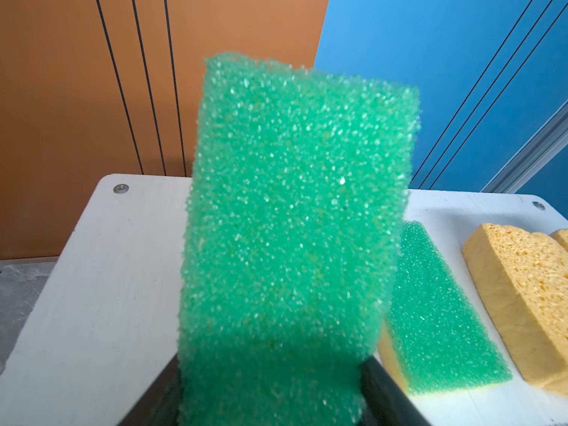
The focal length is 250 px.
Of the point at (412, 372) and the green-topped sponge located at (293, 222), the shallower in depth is the green-topped sponge located at (293, 222).
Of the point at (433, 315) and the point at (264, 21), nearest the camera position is the point at (433, 315).
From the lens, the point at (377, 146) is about 2.6 inches away.
